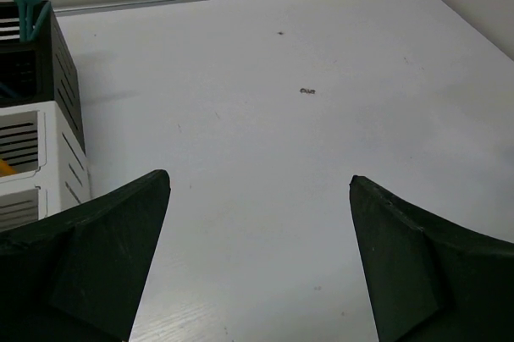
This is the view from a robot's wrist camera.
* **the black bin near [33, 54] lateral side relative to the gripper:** left
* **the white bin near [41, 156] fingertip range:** 26.2 centimeters
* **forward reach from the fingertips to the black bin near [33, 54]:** 24.0 centimeters
